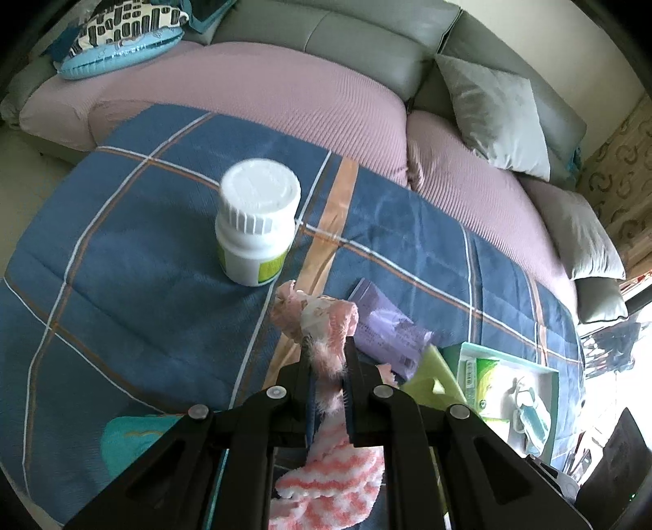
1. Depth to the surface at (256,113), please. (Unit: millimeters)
About 328 millimetres.
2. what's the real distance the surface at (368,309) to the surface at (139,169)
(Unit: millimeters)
About 287 millimetres, straight-line.
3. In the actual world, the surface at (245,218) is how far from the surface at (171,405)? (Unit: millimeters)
~148 millimetres
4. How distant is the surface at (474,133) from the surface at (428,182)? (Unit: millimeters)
It's about 333 millimetres.
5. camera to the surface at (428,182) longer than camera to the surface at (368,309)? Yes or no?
Yes.
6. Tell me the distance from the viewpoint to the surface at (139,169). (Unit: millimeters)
I'd estimate 201 millimetres.
